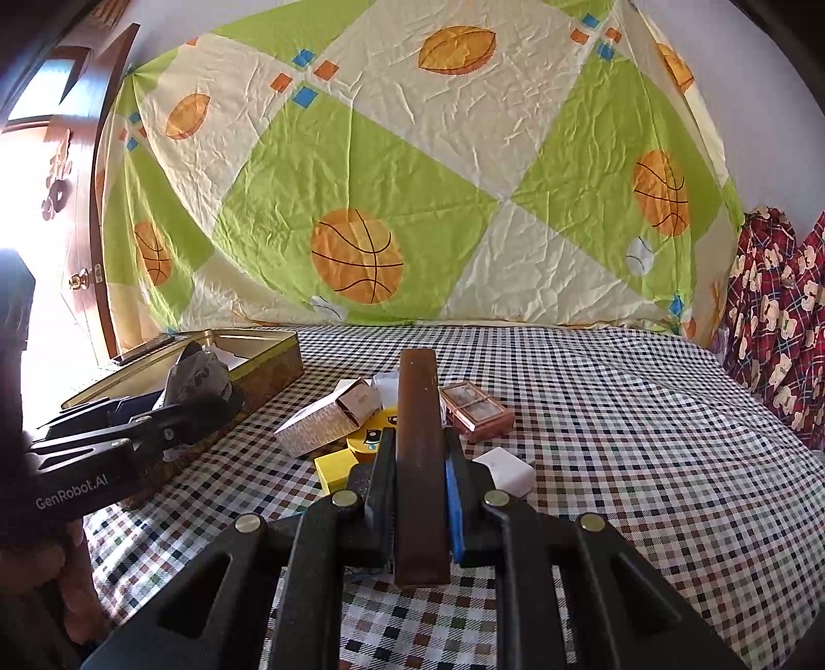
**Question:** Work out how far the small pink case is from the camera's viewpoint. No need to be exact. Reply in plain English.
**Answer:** Looks like 0.26 m.

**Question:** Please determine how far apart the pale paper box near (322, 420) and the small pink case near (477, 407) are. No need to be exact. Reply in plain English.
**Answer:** It comes to 0.13 m.

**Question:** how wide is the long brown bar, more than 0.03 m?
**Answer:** No.

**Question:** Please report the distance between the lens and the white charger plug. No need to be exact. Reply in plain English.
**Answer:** Approximately 0.18 m.

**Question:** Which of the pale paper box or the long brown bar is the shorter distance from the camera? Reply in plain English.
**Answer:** The long brown bar is nearer.

